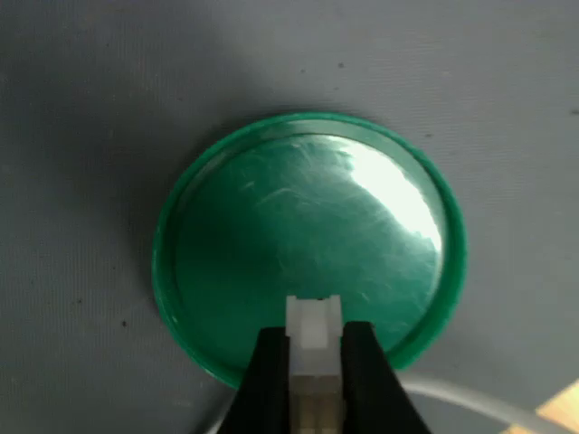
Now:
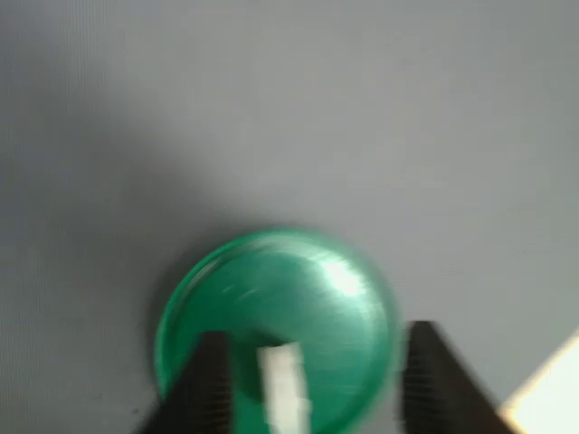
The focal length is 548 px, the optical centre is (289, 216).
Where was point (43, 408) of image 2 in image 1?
[9, 308]
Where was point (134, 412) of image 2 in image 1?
[122, 324]
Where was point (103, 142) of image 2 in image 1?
out of view
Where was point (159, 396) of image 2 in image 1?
[154, 309]
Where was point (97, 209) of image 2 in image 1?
[73, 55]
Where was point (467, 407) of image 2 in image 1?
on the gripper
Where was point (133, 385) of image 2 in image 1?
[121, 293]
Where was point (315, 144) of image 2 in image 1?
out of view
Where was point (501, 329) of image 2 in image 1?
out of view
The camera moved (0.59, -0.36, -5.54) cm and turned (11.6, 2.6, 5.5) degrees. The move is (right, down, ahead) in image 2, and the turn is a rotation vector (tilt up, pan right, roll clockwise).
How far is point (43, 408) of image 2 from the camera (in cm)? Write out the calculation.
In image 1: (9, 308)
Lens distortion: small
With the camera's turn undone = (9, 308) rotated by (-11.6, -2.6, -5.5) degrees = (-26, 463)
Parallax in x = -26 − 43 = -69 px
Pixels from centre = -26 − 289 = -315 px
Depth = (focal length × move right − pixels from centre × move ahead) ÷ parallax = (548 × 0.59 − (-315) × (-5.54)) ÷ (-69) = (323.32 − 1745.1) ÷ (-69) = -1421.78 ÷ (-69) = 20.6 cm
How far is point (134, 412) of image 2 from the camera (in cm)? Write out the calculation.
In image 1: (122, 324)
Lens distortion: small
With the camera's turn undone = (122, 324) rotated by (-11.6, -2.6, -5.5) degrees = (100, 467)
Parallax in y = 467 − 412 = 55 px
Pixels from centre = 467 − 216 = 251 px
Depth = (focal length × move down − pixels from centre × move ahead) ÷ parallax = (548 × (-0.36) − 251 × (-5.54)) ÷ 55 = (-197.28 − (-1390.54)) ÷ 55 = 1193.26 ÷ 55 = 21.7 cm
